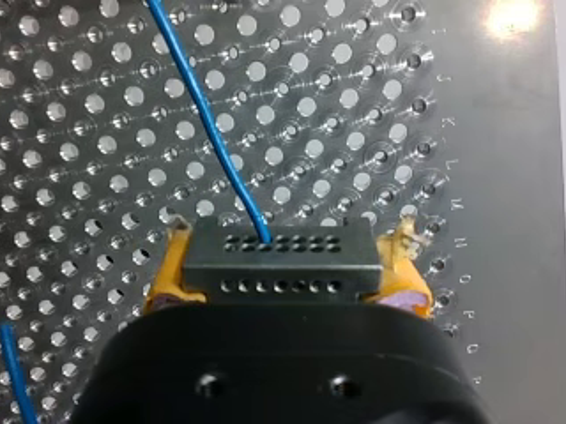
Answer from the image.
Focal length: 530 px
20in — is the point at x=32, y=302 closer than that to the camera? Yes
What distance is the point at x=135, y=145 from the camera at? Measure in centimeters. Maybe 26.1cm.
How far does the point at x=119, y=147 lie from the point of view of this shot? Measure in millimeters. 262mm from the camera.
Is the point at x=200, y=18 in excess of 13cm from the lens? Yes
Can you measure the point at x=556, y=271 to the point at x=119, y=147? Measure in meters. roughly 0.227m
